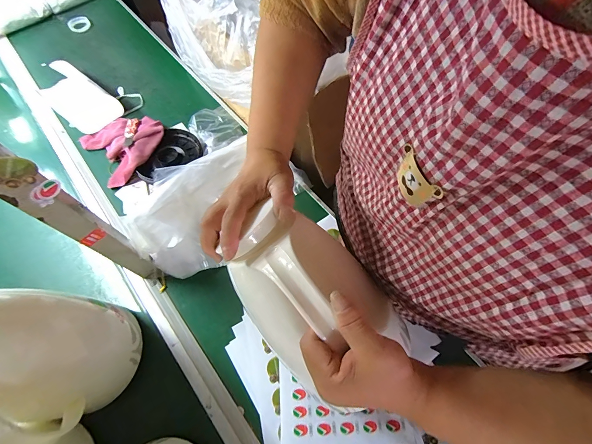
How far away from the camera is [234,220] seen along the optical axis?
289 millimetres

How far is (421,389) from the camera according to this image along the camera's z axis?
0.234m

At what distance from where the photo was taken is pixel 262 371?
0.466 meters

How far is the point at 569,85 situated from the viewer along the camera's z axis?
0.129 meters

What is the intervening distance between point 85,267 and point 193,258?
210mm

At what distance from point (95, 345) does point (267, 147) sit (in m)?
0.357

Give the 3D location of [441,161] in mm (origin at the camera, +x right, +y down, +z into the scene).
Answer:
(97, -40, 198)

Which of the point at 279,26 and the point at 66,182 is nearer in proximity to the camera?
the point at 279,26

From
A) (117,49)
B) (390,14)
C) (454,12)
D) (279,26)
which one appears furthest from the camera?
(117,49)

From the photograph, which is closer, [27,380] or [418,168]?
[418,168]

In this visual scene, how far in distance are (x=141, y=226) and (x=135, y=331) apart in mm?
165

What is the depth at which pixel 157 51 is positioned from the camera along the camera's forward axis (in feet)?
2.864

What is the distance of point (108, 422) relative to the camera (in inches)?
17.10

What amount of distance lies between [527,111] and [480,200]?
0.068 metres

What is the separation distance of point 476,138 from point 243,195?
0.207m

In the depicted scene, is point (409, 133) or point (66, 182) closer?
point (409, 133)

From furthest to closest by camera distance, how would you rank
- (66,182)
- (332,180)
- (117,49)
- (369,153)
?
(66,182)
(117,49)
(332,180)
(369,153)

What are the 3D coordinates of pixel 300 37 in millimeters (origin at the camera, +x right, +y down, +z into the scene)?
(5, -208, 334)

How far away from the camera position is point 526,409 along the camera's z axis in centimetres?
23.0

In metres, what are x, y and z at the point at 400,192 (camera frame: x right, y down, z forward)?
(0.086, -0.024, 0.246)

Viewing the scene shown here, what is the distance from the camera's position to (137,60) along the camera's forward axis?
2.770 feet

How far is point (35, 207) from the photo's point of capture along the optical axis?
30.7 cm

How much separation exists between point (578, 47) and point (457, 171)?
80mm
